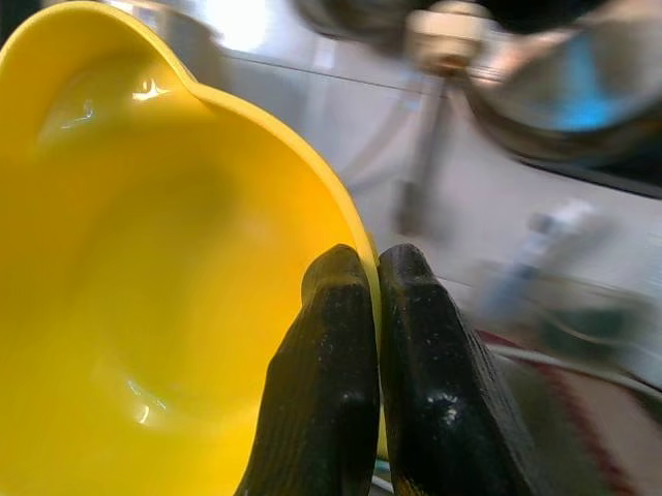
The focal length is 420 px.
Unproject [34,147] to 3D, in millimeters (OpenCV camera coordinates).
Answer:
(-101, -33, 142)

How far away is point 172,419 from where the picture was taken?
0.154m

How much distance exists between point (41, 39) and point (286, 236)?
0.083m

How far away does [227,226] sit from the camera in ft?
0.461

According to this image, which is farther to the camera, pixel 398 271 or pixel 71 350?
pixel 71 350

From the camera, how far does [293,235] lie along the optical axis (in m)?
0.128

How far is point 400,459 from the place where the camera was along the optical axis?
0.203 feet

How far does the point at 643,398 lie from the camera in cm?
44.8

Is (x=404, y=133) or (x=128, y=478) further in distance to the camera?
(x=404, y=133)

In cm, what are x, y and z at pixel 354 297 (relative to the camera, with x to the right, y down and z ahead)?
(0.4, 0.9, 7.2)

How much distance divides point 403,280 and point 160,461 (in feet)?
0.401

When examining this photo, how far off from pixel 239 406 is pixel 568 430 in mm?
353

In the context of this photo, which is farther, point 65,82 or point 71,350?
point 71,350

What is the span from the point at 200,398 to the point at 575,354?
0.447 m

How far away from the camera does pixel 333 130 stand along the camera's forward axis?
1.876ft

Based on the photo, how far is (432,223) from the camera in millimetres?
567

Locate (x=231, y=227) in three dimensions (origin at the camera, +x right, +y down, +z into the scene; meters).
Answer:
(-0.033, -0.005, 0.140)

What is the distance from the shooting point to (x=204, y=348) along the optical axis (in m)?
0.151

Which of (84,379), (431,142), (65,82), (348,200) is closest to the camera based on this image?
(348,200)

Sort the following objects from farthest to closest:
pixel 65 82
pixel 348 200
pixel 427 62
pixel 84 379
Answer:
pixel 427 62, pixel 84 379, pixel 65 82, pixel 348 200

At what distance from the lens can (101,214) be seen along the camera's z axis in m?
0.152

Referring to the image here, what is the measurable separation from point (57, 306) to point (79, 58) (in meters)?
0.091

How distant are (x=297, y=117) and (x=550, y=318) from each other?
16.04 inches
